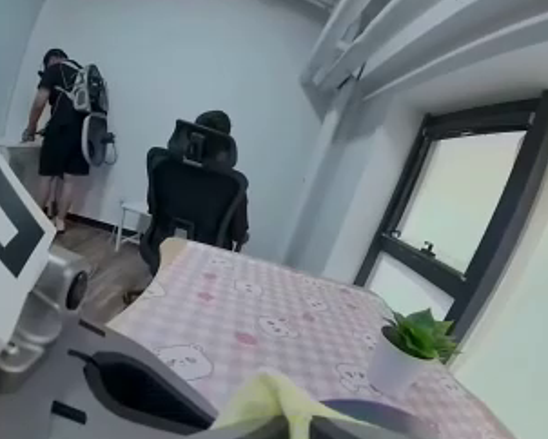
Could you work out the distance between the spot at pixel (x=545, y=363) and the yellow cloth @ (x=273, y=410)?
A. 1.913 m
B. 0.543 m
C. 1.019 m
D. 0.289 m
C
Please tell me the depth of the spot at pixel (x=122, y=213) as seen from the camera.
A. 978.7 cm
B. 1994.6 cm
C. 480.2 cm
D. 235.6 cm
D
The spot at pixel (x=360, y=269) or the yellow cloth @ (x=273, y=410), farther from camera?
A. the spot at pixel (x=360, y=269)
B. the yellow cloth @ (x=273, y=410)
A
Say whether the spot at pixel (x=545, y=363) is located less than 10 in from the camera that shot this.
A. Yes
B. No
B
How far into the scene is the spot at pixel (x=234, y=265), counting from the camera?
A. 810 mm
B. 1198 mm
A
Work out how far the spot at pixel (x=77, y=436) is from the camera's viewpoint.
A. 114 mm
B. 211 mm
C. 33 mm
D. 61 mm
D
